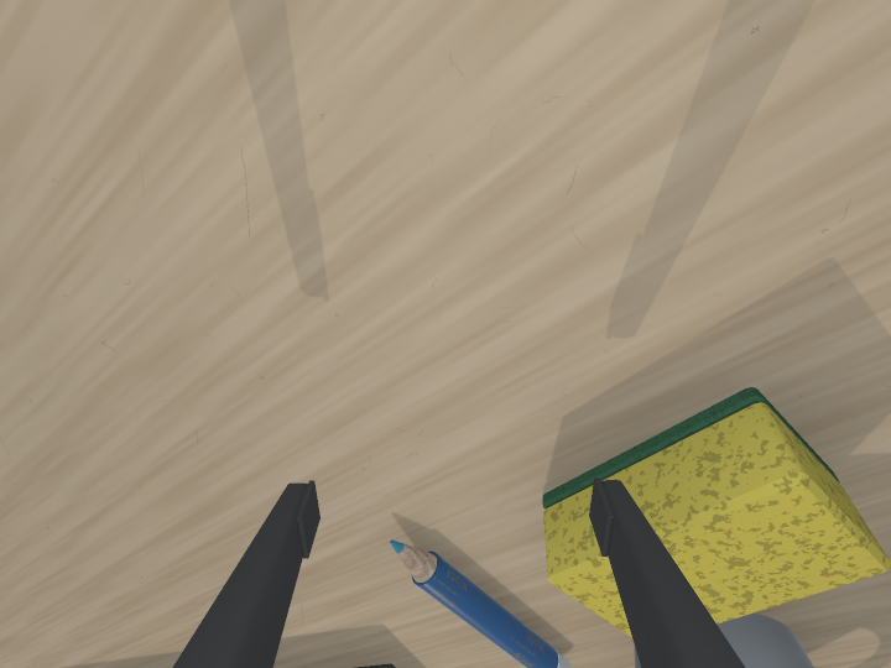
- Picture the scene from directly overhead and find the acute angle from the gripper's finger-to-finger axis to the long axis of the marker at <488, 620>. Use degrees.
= 53
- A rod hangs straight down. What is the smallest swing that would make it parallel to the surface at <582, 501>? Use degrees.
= 1
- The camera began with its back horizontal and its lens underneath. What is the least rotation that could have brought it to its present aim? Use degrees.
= 36
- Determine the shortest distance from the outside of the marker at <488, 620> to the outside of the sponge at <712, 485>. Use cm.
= 5.7
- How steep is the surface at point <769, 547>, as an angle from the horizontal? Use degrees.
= 0
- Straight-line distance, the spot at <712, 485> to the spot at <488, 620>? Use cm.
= 13.5
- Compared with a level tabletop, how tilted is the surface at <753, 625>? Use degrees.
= 81
